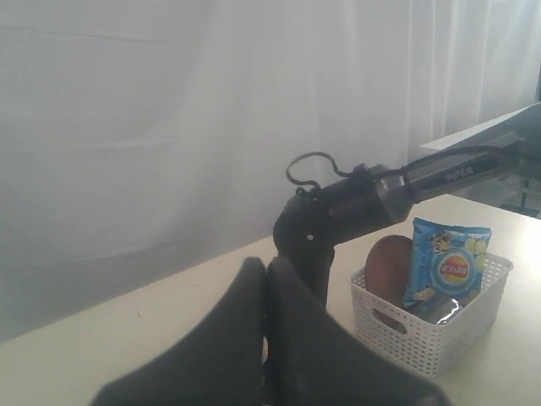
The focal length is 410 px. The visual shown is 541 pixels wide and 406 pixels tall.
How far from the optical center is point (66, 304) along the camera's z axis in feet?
2.988

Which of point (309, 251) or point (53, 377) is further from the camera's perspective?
point (53, 377)

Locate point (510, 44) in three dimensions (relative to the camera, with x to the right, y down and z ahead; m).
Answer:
(1.044, -0.602, 1.813)

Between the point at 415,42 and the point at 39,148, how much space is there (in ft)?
3.714

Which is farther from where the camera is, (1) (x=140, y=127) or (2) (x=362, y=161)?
(2) (x=362, y=161)

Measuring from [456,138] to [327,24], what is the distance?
0.739 meters

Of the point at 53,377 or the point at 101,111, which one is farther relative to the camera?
the point at 101,111

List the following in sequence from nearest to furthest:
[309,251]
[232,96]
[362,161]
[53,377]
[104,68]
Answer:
[309,251] → [53,377] → [104,68] → [232,96] → [362,161]

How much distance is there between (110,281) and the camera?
0.958 meters

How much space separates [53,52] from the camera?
779 mm

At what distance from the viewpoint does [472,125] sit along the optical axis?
1.776 metres

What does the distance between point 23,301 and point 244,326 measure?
0.942 meters

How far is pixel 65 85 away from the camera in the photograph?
0.803 meters

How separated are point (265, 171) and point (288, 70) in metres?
0.268

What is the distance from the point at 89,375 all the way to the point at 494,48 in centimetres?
184.7

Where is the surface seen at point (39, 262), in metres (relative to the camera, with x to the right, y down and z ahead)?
(-0.467, 0.159, 0.855)

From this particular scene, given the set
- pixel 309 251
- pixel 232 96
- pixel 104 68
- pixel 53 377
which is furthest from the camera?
pixel 232 96

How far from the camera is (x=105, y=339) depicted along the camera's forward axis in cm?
58.6

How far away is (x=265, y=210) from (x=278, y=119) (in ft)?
0.831

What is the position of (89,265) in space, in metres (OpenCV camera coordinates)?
(-0.394, 0.178, 0.920)

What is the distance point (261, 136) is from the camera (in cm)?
107.9

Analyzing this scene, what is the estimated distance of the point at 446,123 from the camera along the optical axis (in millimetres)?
1634

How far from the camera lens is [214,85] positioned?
0.969 meters
